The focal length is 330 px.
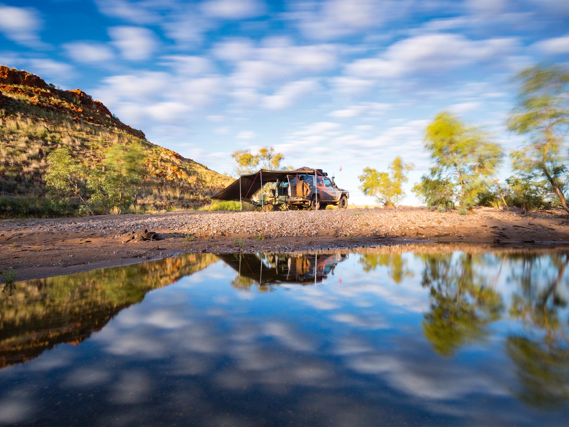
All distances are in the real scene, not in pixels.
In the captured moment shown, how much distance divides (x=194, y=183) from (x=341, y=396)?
1361 inches

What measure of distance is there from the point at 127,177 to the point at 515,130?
1925cm

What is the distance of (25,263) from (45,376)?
5.32 metres

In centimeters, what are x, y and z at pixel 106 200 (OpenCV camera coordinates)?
(-978, -73, 1767)

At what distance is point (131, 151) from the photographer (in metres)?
20.1

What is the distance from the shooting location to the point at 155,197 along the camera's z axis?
25.6 meters

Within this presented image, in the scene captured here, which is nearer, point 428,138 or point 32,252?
point 32,252

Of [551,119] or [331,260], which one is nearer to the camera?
[331,260]

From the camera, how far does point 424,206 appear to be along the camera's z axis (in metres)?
20.4

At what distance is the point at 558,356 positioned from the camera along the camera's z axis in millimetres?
2959

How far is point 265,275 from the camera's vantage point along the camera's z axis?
6.20m

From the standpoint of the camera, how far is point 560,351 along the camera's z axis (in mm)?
3052

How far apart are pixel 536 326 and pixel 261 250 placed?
6.25 meters

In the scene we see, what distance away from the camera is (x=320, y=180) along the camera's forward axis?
19710 millimetres

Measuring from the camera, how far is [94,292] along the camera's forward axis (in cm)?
474

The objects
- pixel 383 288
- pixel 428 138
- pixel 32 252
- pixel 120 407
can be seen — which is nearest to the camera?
pixel 120 407

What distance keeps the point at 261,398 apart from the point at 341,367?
755 mm

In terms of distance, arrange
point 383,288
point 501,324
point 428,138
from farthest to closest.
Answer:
point 428,138 → point 383,288 → point 501,324

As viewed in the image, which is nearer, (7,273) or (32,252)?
(7,273)

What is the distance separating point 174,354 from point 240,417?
112 centimetres

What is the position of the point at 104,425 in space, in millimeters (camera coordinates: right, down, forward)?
(-1067, 1256, 1907)

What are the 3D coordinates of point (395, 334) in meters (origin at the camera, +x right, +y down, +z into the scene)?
(1.12, 1.22, 3.35)

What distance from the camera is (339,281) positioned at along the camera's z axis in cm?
561
